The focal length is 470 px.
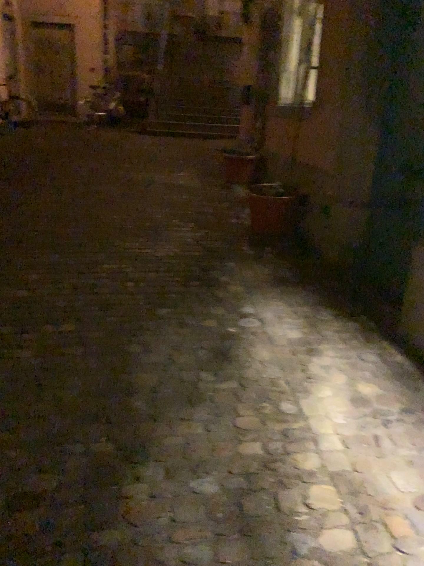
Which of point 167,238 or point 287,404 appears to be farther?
point 167,238

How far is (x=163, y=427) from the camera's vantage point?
1.92m

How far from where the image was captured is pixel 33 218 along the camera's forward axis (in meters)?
4.44

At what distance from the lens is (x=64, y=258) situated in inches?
141

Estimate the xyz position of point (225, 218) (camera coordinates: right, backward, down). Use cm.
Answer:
(14, -468, -58)

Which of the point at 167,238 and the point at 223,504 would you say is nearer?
the point at 223,504

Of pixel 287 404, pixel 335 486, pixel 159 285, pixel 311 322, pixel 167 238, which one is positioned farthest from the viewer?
pixel 167 238

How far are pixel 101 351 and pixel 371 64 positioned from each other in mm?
2629

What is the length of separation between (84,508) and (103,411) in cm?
49

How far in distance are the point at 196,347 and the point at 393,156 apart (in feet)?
6.17

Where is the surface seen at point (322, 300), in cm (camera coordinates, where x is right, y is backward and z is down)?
(72, -303, 15)

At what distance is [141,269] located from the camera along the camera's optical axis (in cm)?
343

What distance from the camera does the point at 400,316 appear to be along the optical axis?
2824mm

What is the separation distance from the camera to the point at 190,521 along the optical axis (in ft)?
4.96

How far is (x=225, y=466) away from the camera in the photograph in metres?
1.73

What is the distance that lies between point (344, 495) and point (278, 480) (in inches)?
9.0

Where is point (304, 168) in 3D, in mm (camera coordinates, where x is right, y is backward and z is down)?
(843, -4219, -978)

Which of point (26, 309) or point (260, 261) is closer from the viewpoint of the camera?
point (26, 309)

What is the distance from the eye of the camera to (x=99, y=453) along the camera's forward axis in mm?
1778

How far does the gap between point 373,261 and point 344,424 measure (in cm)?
157

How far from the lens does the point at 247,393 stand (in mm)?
2133

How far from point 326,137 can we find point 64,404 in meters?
2.87

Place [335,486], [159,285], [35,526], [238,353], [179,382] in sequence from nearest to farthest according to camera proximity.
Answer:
[35,526], [335,486], [179,382], [238,353], [159,285]
